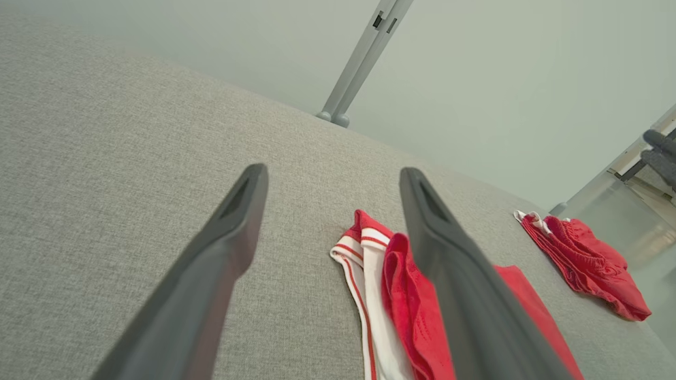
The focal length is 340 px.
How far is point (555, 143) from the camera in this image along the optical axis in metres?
1.012

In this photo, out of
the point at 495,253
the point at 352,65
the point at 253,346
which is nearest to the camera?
the point at 253,346

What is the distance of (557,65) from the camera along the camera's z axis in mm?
833

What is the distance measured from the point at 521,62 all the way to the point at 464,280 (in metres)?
0.916

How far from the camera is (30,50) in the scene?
0.902ft

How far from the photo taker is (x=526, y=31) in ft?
2.482

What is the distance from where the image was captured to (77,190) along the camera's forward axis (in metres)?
0.206

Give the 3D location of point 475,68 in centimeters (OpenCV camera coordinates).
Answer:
(33.3, -29.5, 79.5)

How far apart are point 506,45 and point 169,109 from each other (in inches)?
30.47

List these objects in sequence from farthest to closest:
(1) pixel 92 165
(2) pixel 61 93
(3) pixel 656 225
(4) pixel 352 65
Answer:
(3) pixel 656 225 > (4) pixel 352 65 > (2) pixel 61 93 > (1) pixel 92 165

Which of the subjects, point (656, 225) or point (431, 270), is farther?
point (656, 225)

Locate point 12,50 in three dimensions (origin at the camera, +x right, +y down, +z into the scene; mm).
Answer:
(-290, -123, 263)

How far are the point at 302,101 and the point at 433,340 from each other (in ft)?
2.041

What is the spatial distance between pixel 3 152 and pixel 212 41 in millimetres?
513

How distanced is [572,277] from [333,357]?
38.8cm

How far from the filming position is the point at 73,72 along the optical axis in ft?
0.919

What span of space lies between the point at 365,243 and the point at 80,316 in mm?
180

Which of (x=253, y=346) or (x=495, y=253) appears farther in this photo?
(x=495, y=253)

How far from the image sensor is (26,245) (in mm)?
173

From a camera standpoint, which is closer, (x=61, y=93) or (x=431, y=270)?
(x=431, y=270)

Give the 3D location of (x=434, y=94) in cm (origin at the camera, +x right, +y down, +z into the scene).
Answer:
(24.1, -24.0, 82.5)

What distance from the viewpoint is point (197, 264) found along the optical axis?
0.225ft

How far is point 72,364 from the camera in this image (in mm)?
154
